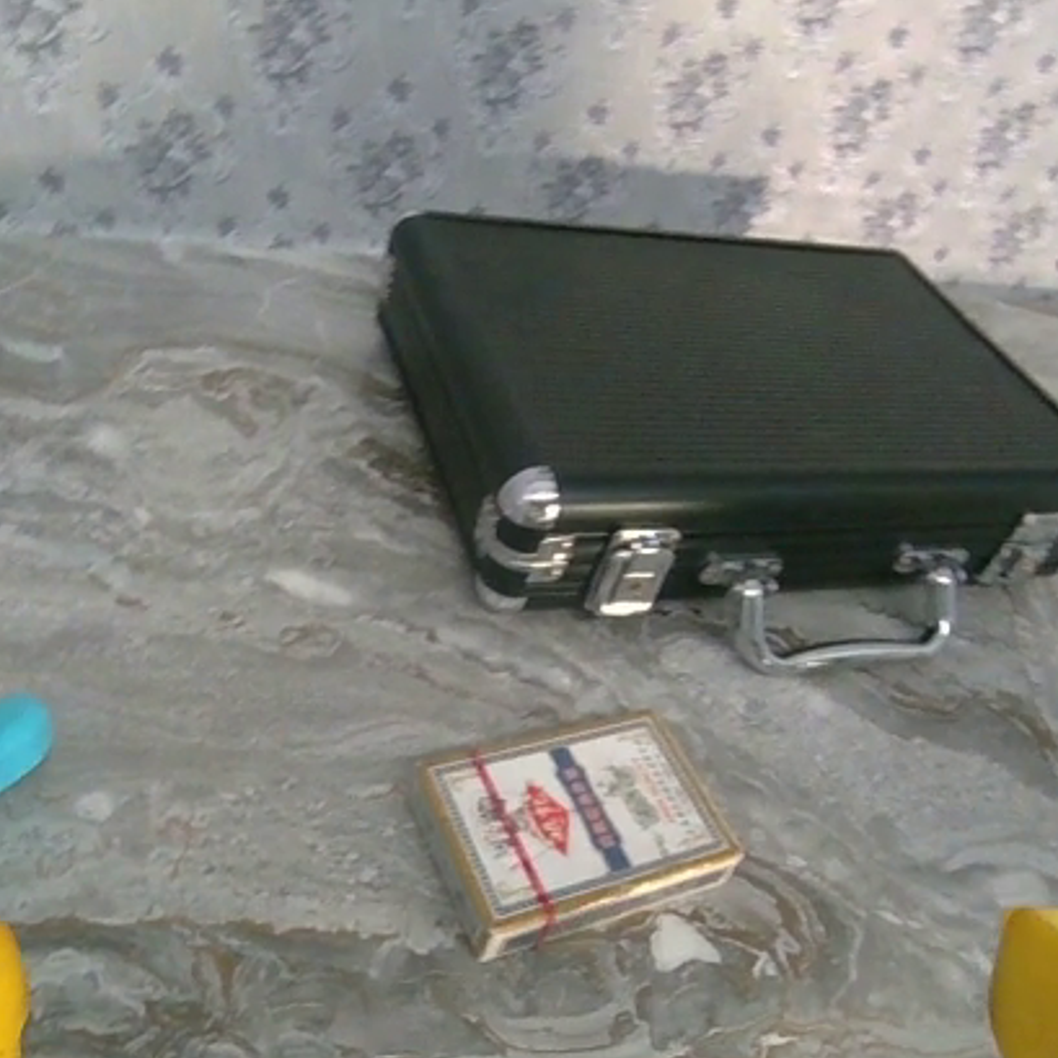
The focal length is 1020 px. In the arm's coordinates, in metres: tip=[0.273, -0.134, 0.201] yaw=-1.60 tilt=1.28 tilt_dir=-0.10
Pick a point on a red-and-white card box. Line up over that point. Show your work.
Red-and-white card box: at (575, 829)
Where the gripper would land: below the image
Offset right in the image ≈ 0.061 m
Offset up in the image ≈ 0.133 m
Image right, in the arm's axes = (cos(yaw), sin(yaw)) = (cos(-1.60), sin(-1.60)) = (-0.029, -1.000)
Image up, in the arm's axes = (-sin(yaw), cos(yaw)) = (1.000, -0.029)
Move = offset right × image right + offset up × image up = 0.061 × (-0.029, -1.000) + 0.133 × (1.000, -0.029) = (0.131, -0.065) m
New position = tip + move = (0.273, -0.134) + (0.131, -0.065) = (0.404, -0.199) m
Length of the move = √(0.131² + (-0.065)²) = 0.146 m
Lined up before moving (within 0.02 m)? 0.146 ≥ 0.02, so no
